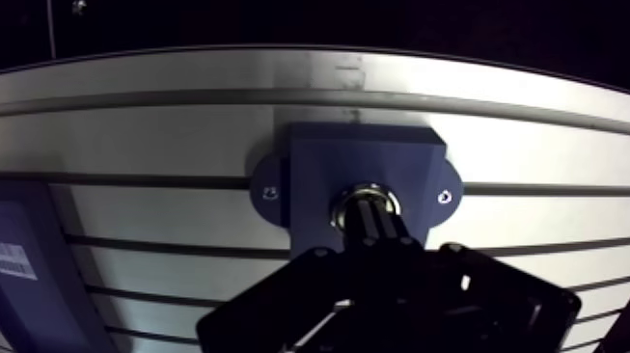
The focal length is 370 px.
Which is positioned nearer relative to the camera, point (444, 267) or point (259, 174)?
point (444, 267)

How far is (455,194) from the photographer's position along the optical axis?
7.83 inches

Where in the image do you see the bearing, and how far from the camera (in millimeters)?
(366, 192), 175 millimeters

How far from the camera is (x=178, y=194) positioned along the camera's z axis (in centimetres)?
20.8

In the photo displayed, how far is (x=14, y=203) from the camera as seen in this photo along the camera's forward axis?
0.574 ft

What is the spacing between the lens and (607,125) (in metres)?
0.195

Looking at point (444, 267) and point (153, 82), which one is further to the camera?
point (153, 82)

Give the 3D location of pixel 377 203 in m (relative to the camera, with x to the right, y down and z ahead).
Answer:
(0.029, 0.013, 0.170)

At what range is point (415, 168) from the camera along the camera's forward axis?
175mm

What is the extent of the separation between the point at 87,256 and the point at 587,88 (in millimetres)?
358

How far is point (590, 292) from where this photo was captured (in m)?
0.264

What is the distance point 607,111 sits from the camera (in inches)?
7.26

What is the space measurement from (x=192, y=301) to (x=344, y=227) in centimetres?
15.2

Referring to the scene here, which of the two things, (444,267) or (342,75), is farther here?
(342,75)

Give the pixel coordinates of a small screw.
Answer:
(444, 196)

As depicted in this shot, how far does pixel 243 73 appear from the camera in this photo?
0.577 ft

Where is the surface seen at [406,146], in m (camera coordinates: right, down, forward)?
(0.043, -0.014, 0.171)

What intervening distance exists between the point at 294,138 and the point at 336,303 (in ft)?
0.247

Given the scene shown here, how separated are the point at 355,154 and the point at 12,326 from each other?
0.364m
